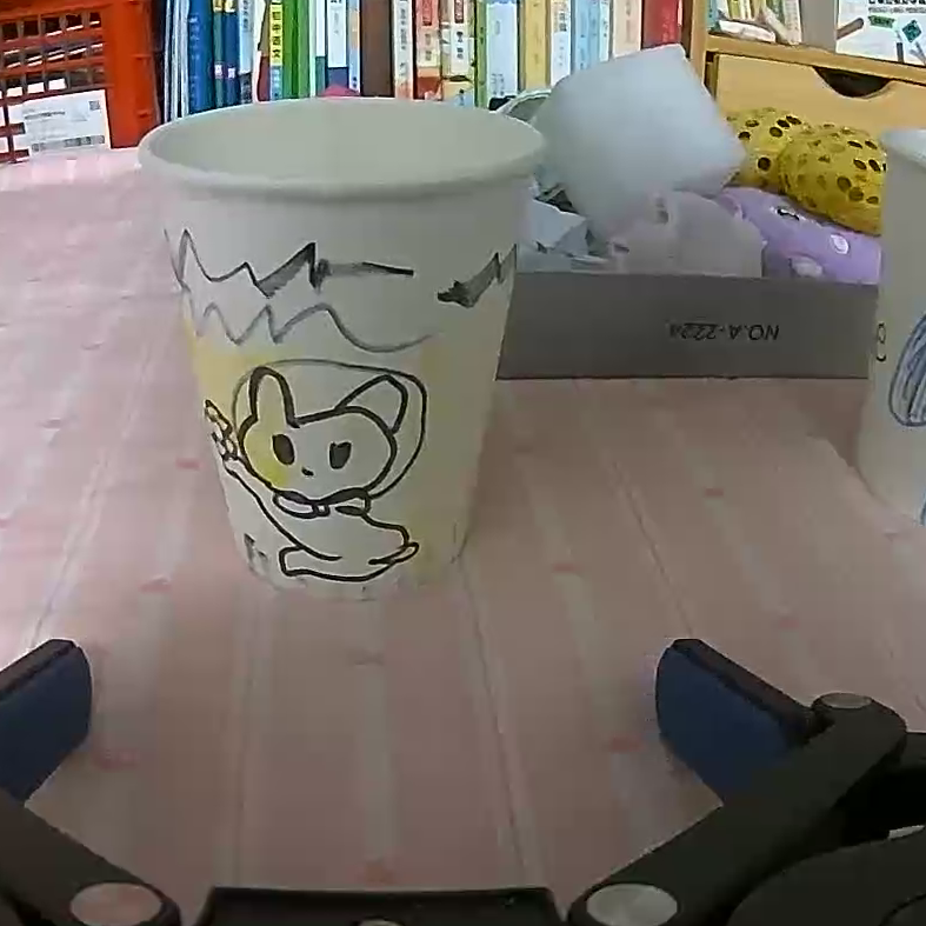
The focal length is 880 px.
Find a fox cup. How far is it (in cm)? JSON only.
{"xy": [345, 346], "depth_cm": 14.3}
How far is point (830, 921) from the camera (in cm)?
5.2
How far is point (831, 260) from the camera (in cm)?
29.2
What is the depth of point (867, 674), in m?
0.15
